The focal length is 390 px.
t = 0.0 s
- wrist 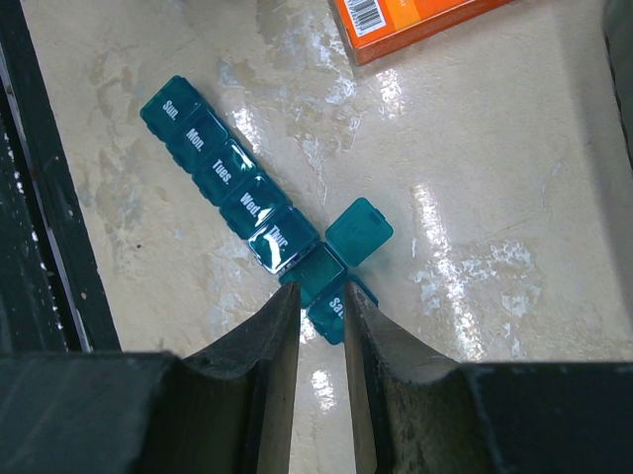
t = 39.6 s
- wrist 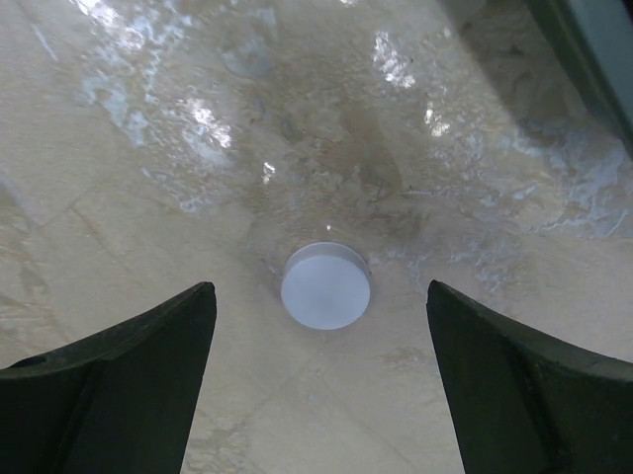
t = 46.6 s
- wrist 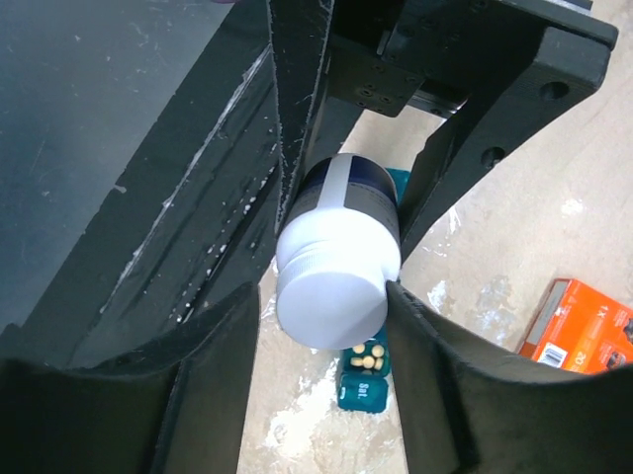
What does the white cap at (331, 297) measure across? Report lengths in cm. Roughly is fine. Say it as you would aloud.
four centimetres
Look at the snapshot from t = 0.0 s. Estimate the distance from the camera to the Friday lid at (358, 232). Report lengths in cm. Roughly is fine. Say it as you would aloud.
twenty-two centimetres
